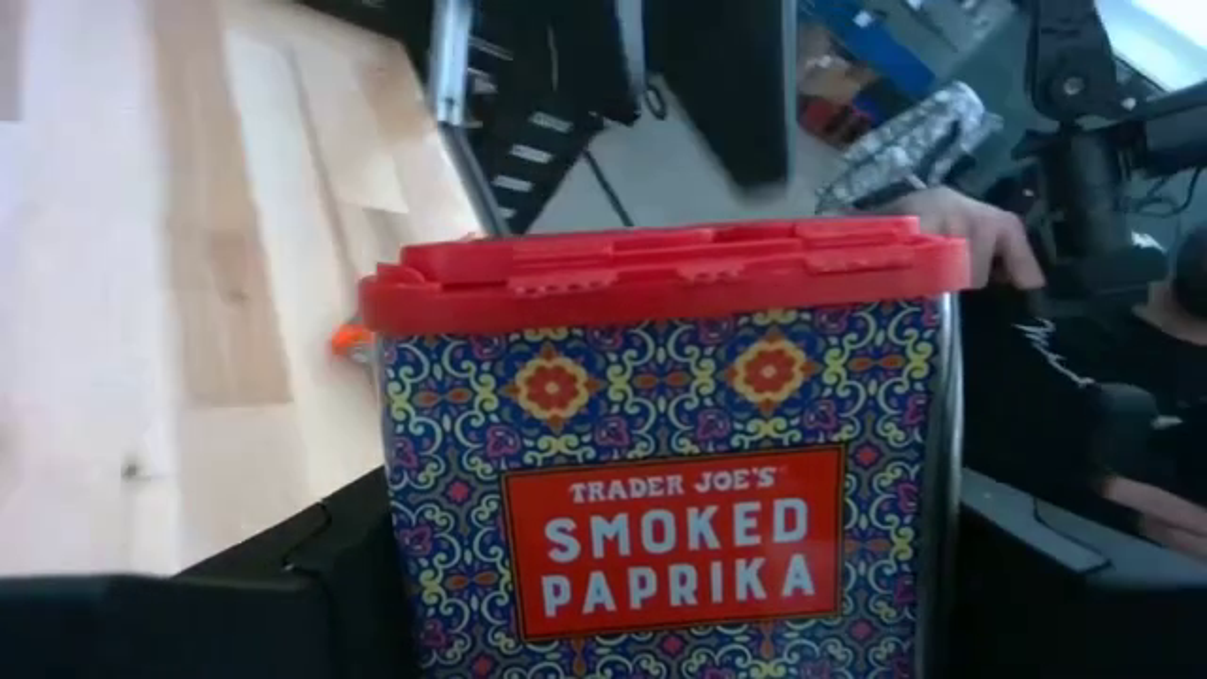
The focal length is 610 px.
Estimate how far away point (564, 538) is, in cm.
6.8
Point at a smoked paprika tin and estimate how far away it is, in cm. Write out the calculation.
Location: (661, 472)
Edges: (387, 452), (956, 447)
Apparent span = sqrt((956 - 387)^2 + (452 - 447)^2) = 569 px
Physical span: about 6.3 cm
Depth = focal length * physical span / apparent span = 610 * 6.3 / 569 = 6.8 cm
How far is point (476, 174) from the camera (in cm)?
46.7
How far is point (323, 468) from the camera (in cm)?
24.8
